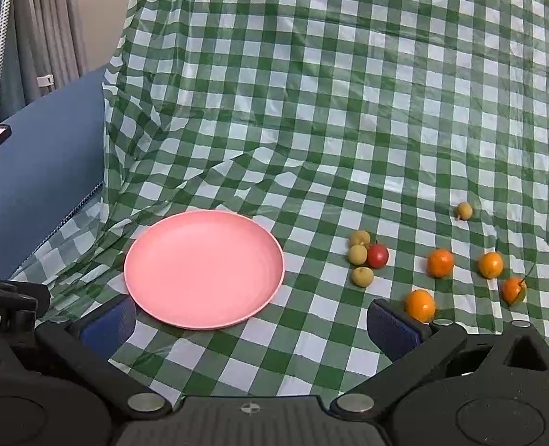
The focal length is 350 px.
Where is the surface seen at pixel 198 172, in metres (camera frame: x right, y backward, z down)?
(-0.133, -0.610, -0.089)

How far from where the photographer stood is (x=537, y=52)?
1.736 ft

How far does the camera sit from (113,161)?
0.509 metres

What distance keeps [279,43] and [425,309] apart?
0.550 meters

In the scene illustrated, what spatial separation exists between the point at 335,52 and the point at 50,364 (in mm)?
691

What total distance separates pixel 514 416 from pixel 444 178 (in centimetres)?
61.4

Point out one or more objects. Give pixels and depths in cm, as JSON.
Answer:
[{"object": "pink plate", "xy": [203, 269], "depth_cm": 44.6}]

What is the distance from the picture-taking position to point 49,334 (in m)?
0.074

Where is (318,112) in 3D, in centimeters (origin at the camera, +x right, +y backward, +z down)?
(8.6, -65.5, -21.2)

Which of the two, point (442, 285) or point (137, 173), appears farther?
point (137, 173)

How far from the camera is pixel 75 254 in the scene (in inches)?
16.33

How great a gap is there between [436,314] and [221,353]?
10.49 inches

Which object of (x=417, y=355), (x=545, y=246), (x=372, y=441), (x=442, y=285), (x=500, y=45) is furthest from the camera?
(x=500, y=45)

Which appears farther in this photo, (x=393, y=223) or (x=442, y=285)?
(x=393, y=223)

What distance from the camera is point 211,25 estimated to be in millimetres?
641

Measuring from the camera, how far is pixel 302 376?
0.343 meters

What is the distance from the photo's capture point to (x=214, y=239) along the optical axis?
0.486m

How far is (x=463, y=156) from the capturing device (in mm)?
593
